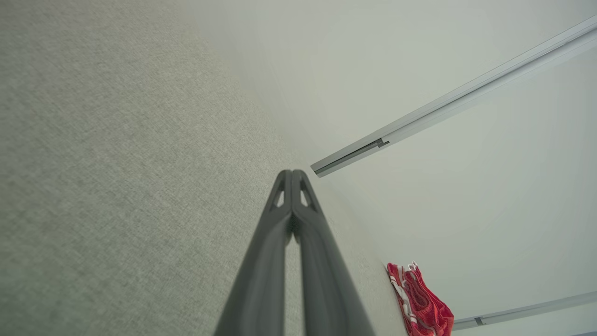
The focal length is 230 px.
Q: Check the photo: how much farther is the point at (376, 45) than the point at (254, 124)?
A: about 0.244m
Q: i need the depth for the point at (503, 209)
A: about 0.738m
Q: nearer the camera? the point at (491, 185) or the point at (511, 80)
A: the point at (511, 80)
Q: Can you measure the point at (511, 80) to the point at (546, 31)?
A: about 0.125m
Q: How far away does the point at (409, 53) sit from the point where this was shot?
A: about 0.582m
